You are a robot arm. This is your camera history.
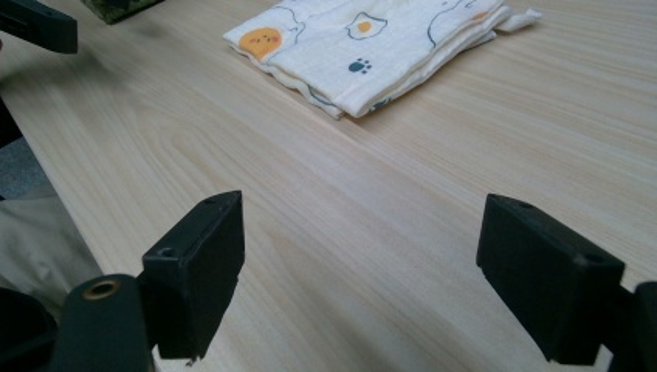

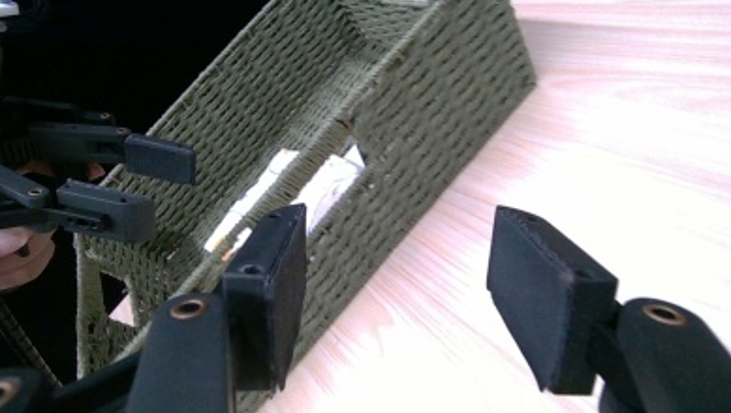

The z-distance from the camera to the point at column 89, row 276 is 0.34 metres.
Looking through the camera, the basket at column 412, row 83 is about 0.27 metres away.
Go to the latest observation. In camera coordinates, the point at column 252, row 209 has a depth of 0.25 metres.
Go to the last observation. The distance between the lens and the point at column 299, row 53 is 0.48 metres.
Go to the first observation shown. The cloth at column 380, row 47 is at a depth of 0.22 metres.
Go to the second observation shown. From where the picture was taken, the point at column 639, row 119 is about 0.28 metres away.
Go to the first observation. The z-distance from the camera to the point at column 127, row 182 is 0.19 metres.
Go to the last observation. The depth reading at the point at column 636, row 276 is 0.23 metres.
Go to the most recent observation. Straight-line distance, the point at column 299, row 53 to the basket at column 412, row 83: 0.26 metres.
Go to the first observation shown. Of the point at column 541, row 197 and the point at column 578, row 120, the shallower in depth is the point at column 541, row 197.
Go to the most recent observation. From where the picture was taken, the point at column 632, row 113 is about 0.28 metres away.
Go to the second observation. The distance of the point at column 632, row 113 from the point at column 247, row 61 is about 0.37 metres.
